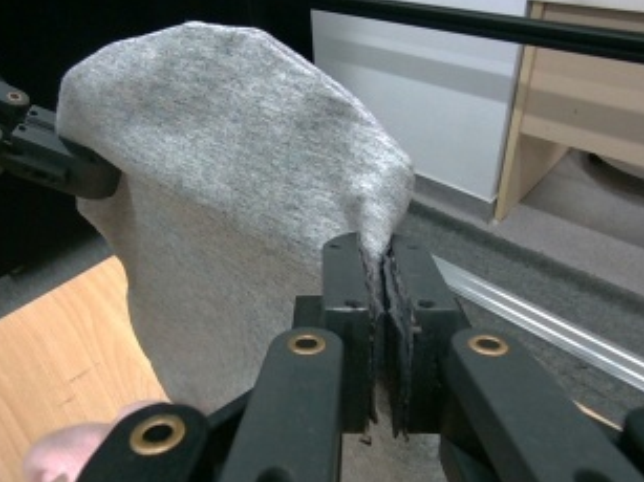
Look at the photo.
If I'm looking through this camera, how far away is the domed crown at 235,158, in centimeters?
14.4
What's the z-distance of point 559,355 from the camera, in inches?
42.4
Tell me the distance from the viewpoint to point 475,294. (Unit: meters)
1.248
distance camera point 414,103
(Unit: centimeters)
146.4
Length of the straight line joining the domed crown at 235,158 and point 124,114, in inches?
2.2
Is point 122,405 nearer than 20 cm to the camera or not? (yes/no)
no
